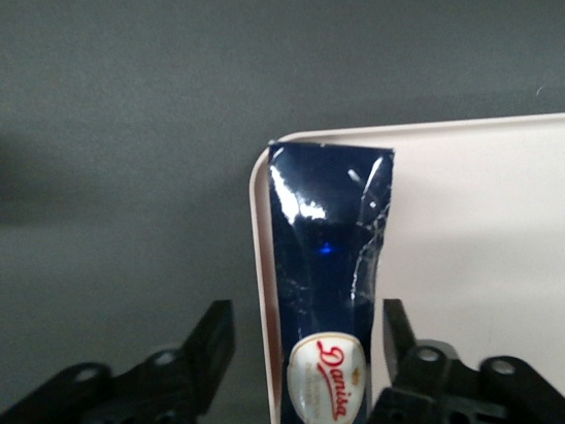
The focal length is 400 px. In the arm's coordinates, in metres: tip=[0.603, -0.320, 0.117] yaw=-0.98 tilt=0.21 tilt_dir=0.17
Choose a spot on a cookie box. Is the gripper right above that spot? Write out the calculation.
Cookie box: pixel (330, 238)
Going straight down, the gripper lands at: (303, 308)
Error right in the picture ~ 0.011 m
Error up in the picture ~ 0.030 m
Picture right, in the arm's axes = (cos(yaw), sin(yaw)) = (cos(-0.98), sin(-0.98)) = (0.557, -0.830)
Picture up, in the arm's axes = (-sin(yaw), cos(yaw)) = (0.830, 0.557)
Move = error right * picture right + error up * picture up = 0.011 * (0.557, -0.830) + 0.030 * (0.830, 0.557) = (0.031, 0.008) m
Goal = tip + move = (0.603, -0.320) + (0.031, 0.008) = (0.634, -0.312) m
Distance to move = sqrt(0.031**2 + 0.008**2) = 0.032 m
Lined up (within 0.02 m)? 0.032 >= 0.02, so no
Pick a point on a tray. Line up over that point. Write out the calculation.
Tray: pixel (516, 238)
Going straight down, the gripper lands at: (303, 308)
Error right in the picture ~ 0.151 m
Error up in the picture ~ 0.014 m
Picture right, in the arm's axes = (cos(yaw), sin(yaw)) = (cos(-0.98), sin(-0.98)) = (0.557, -0.830)
Picture up, in the arm's axes = (-sin(yaw), cos(yaw)) = (0.830, 0.557)
Move = error right * picture right + error up * picture up = 0.151 * (0.557, -0.830) + 0.014 * (0.830, 0.557) = (0.096, -0.118) m
Goal = tip + move = (0.603, -0.320) + (0.096, -0.118) = (0.699, -0.438) m
Distance to move = sqrt(0.096**2 + (-0.118)**2) = 0.152 m
Lined up to begin with (within 0.02 m)? 0.152 >= 0.02, so no
